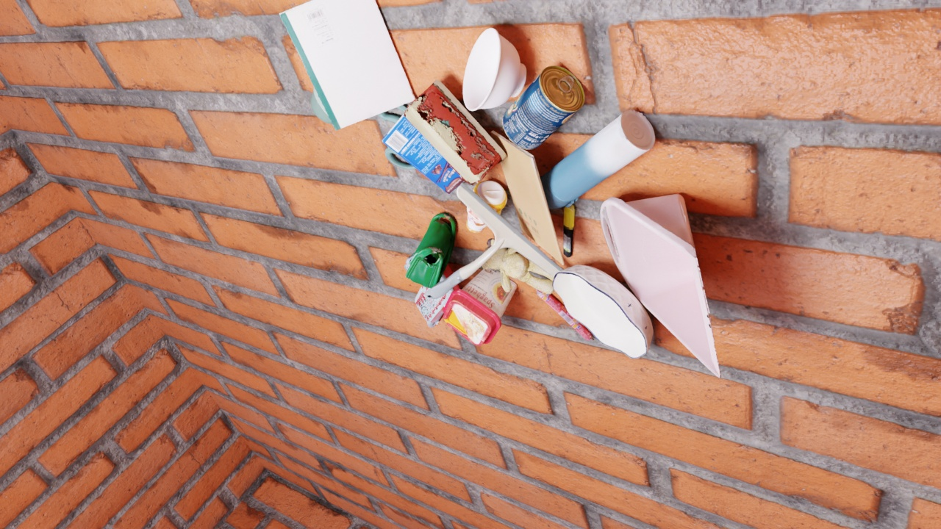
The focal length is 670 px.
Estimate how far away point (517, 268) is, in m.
1.234
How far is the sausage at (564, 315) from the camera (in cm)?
131.3
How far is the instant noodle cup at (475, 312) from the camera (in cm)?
134.8
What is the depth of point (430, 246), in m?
1.286
